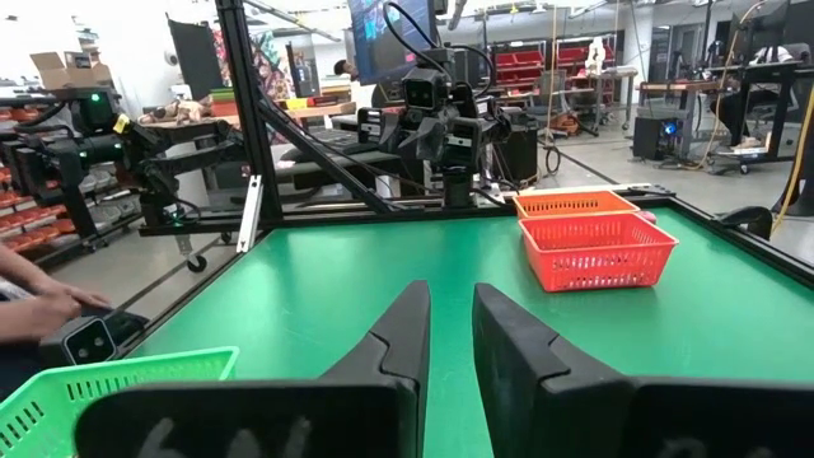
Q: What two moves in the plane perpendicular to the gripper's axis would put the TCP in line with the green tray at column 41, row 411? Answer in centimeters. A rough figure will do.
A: left by 29; down by 18
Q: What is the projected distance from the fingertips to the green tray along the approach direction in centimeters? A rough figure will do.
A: 14
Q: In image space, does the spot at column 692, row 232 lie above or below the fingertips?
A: above
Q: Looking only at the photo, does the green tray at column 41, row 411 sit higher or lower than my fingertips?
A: lower
